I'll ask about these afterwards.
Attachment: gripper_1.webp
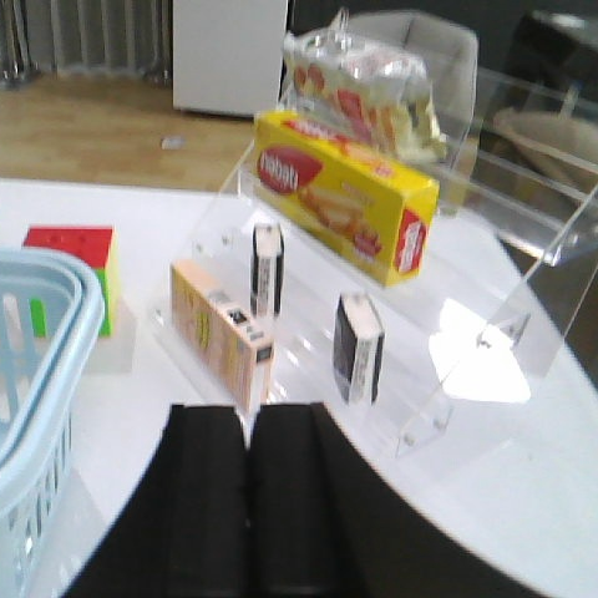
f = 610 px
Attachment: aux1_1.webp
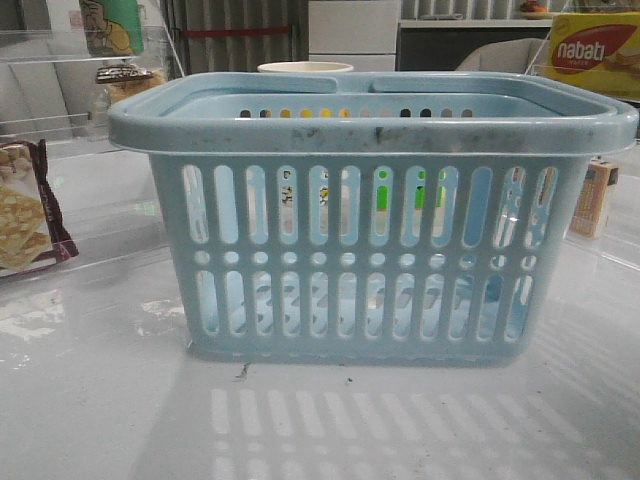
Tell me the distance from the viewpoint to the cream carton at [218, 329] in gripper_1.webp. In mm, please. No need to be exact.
approx. 566 millimetres
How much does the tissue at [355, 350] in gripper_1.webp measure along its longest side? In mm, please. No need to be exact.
approx. 86 millimetres
